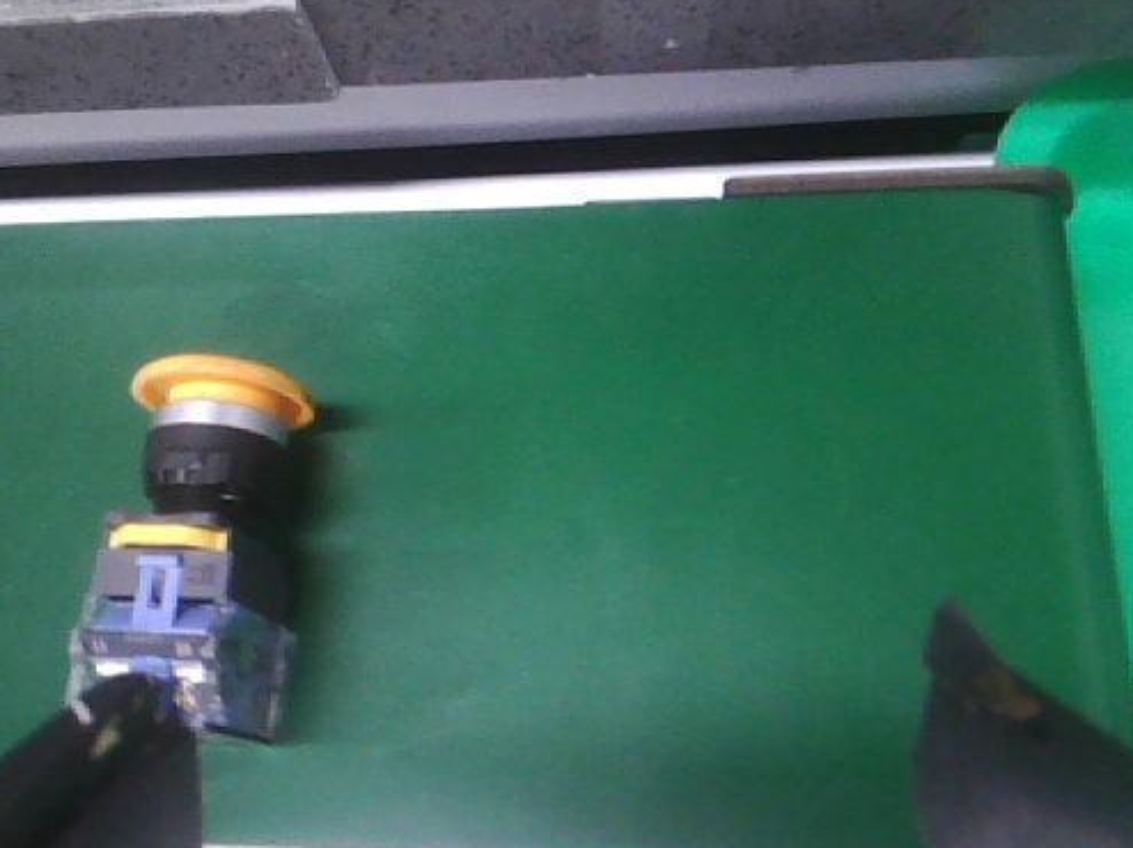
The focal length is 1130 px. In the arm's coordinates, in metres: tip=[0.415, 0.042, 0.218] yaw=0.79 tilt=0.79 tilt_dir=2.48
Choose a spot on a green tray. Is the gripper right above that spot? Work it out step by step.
Green tray: pixel (661, 468)
Spot straight below the gripper: (630, 844)
Gap right in the picture: about 0.012 m
Gap up in the picture: about 0.077 m
Picture right, in the arm's axes = (cos(yaw), sin(yaw)) = (cos(0.79), sin(0.79)) = (0.704, 0.710)
Picture up, in the arm's axes = (-sin(yaw), cos(yaw)) = (-0.710, 0.704)
Move = gap right * picture right + gap up * picture up = 0.012 * (0.704, 0.710) + 0.077 * (-0.710, 0.704) = (-0.046, 0.063) m
Target = tip + move = (0.415, 0.042) + (-0.046, 0.063) = (0.369, 0.105) m
Distance to move = sqrt((-0.046)^2 + 0.063^2) = 0.078 m
Lined up (within 0.02 m)? 0.078 >= 0.02, so no
